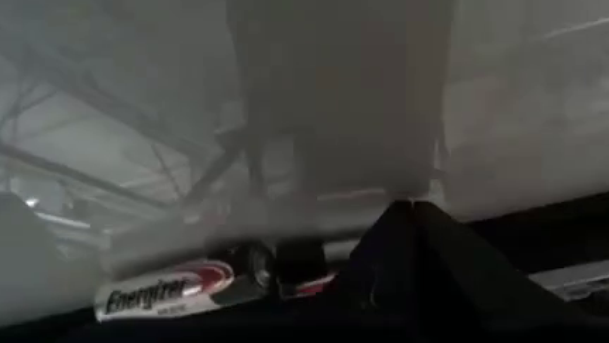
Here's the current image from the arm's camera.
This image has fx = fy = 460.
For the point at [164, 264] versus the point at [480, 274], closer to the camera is the point at [480, 274].
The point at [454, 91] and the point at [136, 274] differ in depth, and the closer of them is the point at [454, 91].
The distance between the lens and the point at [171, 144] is 3 inches.
